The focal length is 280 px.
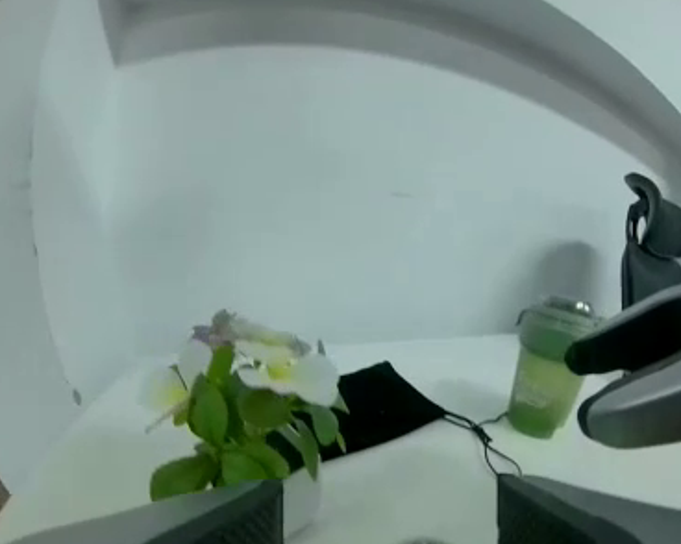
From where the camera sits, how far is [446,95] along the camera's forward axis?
54.8 centimetres

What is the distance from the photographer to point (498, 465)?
19.1 centimetres

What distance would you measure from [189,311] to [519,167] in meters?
0.785

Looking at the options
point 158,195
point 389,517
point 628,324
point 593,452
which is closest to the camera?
point 628,324

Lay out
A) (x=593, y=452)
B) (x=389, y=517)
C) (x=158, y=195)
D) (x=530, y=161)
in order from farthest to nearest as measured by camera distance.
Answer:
(x=530, y=161), (x=158, y=195), (x=593, y=452), (x=389, y=517)

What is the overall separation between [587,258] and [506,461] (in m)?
0.766

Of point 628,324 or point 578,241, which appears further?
point 578,241

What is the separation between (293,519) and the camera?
139 mm

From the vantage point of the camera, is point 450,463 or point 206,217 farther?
point 206,217

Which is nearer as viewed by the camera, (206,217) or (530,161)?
(206,217)

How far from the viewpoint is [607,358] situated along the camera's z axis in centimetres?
12.1

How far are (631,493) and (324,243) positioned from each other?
0.582 m

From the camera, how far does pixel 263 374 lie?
123mm

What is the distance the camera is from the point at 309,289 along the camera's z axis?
55.7 centimetres

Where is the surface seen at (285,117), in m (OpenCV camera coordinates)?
(-0.106, -0.288, 0.520)

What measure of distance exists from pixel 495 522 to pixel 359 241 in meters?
0.501

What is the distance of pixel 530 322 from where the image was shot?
239 mm

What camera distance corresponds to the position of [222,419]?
11.3 centimetres

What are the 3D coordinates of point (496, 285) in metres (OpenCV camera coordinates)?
(0.374, 0.020, 0.612)

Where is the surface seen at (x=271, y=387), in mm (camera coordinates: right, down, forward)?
(-31, 47, 111)

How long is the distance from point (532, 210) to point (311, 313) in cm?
58.3

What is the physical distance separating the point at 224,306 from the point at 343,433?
37.7 centimetres

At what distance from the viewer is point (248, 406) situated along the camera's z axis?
0.113 metres
